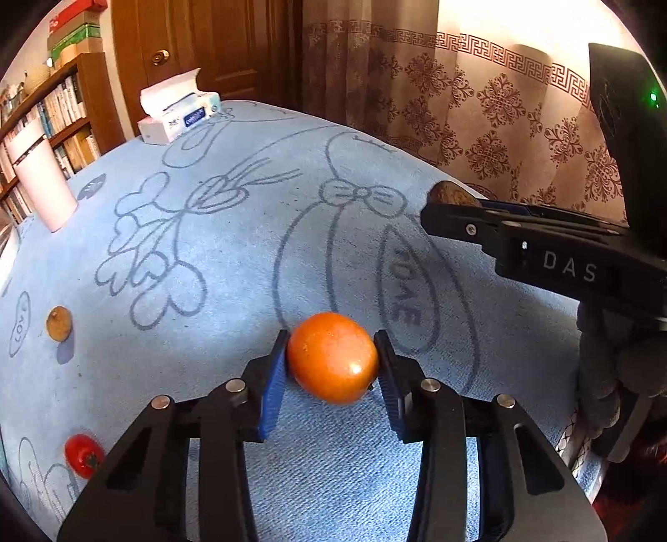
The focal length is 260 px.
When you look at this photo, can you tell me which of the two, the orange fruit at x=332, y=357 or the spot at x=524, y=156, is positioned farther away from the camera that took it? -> Farther: the spot at x=524, y=156
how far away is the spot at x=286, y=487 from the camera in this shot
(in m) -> Roughly 0.082 metres.
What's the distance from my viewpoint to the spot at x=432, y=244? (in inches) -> Roughly 6.8 inches.
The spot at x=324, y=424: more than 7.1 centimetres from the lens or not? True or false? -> True.
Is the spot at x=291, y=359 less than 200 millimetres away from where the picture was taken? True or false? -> True.
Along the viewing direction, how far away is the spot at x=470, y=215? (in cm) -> Close to 10.4 centimetres.
